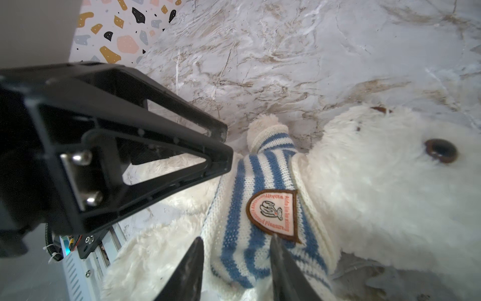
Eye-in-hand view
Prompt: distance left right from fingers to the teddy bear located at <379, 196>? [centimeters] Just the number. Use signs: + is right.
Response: 9.2

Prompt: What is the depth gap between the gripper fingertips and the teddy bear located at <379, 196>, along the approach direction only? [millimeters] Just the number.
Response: 21

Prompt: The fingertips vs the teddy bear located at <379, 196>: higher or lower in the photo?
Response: lower

